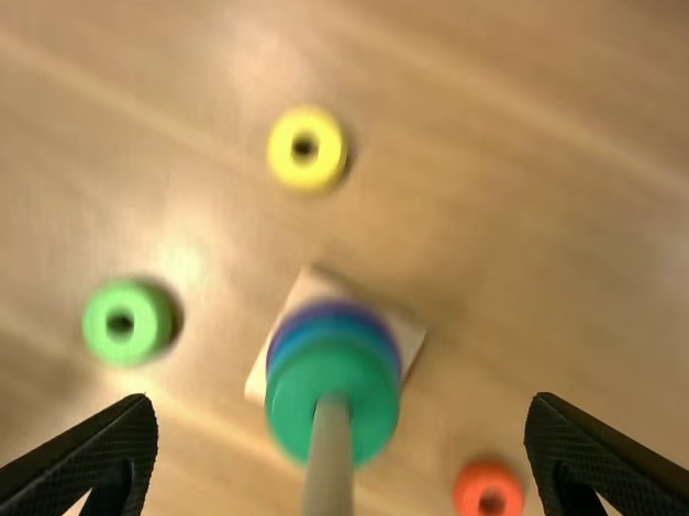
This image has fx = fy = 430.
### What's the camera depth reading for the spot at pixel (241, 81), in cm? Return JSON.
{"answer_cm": 27.1}

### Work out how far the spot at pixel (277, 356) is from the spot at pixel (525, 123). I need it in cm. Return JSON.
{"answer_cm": 21.0}

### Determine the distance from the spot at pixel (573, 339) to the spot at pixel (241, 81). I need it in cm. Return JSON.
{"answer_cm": 27.1}

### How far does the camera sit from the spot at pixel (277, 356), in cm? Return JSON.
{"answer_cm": 20.7}

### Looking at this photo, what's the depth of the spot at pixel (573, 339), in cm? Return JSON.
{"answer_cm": 27.7}

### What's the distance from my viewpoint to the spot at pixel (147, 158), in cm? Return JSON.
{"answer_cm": 27.2}

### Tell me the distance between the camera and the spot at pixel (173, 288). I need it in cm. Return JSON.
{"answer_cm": 27.5}

